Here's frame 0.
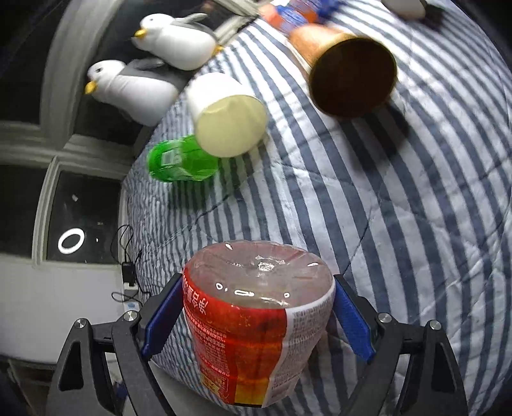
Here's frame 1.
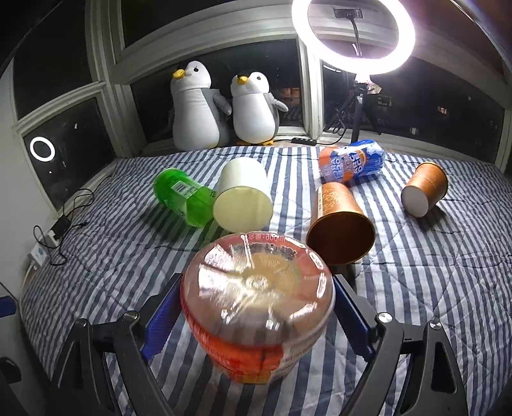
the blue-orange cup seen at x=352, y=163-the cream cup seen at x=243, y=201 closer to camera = The cream cup
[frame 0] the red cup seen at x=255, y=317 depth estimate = 2.6 in
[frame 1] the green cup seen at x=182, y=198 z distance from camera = 10.1 in
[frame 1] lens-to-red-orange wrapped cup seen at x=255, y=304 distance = 3.2 in
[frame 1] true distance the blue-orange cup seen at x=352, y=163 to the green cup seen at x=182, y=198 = 10.6 in
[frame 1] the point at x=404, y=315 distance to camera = 5.7 in
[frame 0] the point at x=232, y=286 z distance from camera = 3.1 in
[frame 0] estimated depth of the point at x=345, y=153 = 5.5 in
